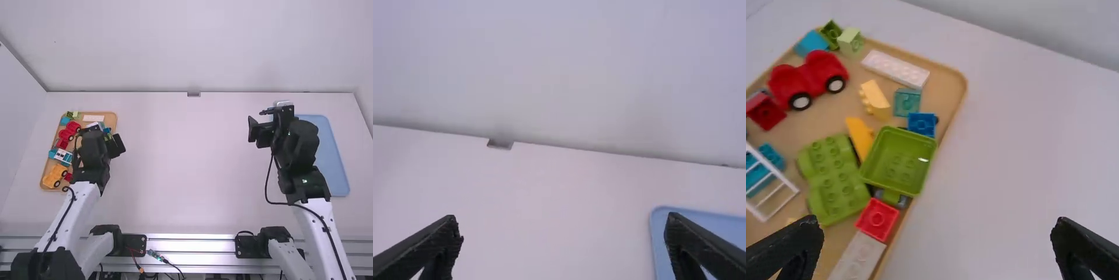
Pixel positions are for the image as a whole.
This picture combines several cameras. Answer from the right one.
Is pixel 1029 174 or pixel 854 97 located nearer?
pixel 1029 174

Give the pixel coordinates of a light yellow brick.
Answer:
[875,100]

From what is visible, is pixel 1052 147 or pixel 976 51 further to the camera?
pixel 976 51

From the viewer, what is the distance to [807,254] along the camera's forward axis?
0.280ft

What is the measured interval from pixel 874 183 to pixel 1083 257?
0.188 metres

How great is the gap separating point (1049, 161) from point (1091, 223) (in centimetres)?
8.2

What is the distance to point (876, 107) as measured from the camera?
28.9 centimetres

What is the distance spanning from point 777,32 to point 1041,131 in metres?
0.435

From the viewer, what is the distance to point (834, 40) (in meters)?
0.365

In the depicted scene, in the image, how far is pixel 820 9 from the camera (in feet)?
1.380

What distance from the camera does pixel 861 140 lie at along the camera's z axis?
0.267 metres

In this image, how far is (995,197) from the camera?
0.273m

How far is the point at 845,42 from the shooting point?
0.344 m

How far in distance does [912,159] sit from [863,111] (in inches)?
4.21

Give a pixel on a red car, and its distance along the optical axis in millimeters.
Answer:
[808, 79], 318 millimeters

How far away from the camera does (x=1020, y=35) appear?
0.425 metres

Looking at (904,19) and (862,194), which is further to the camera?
(904,19)

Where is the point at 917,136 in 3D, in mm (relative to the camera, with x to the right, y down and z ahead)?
(-16, -3, 258)

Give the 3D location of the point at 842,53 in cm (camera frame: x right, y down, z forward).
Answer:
(-13.6, -13.1, 36.4)

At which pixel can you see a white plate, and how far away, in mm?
(896, 69), 348 mm
